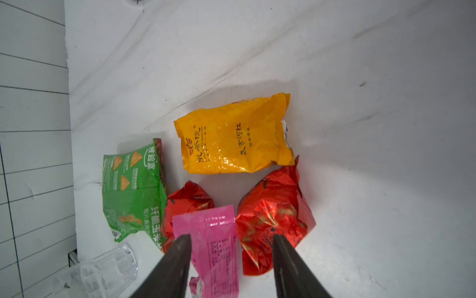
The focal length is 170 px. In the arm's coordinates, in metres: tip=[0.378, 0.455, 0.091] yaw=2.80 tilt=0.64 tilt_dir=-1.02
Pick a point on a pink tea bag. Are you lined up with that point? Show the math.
Pink tea bag: pixel (210, 227)
Going straight down, the gripper lands at: (252, 223)
Offset right in the image ≈ -0.028 m
Offset up in the image ≈ -0.005 m
Image right, in the arm's axes = (cos(yaw), sin(yaw)) = (cos(2.80), sin(2.80)) = (-0.942, 0.335)
Image up, in the arm's axes = (-sin(yaw), cos(yaw)) = (-0.335, -0.942)
Move = offset right × image right + offset up × image up = -0.028 × (-0.942, 0.335) + (-0.005) × (-0.335, -0.942) = (0.028, -0.005) m
Target = tip + move = (0.378, 0.455) + (0.028, -0.005) = (0.406, 0.450) m
Length of the move = √(0.028² + (-0.005)²) = 0.028 m
Lined up (within 0.02 m)? 0.028 ≥ 0.02, so no
